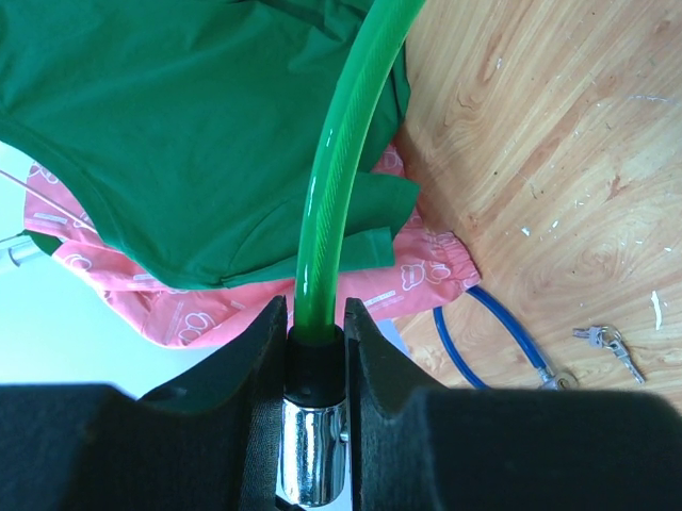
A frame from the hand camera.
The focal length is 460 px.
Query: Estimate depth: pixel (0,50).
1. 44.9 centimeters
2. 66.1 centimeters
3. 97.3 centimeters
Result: 1.
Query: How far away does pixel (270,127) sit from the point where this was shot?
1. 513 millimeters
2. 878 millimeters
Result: 1.
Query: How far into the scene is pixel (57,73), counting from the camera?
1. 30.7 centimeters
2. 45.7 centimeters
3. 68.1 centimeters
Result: 2.
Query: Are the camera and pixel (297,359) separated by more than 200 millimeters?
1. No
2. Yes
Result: 1.
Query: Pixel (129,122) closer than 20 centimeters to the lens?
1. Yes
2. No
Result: 2.
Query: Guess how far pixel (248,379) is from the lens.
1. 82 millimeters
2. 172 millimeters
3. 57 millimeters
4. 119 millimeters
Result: 1.
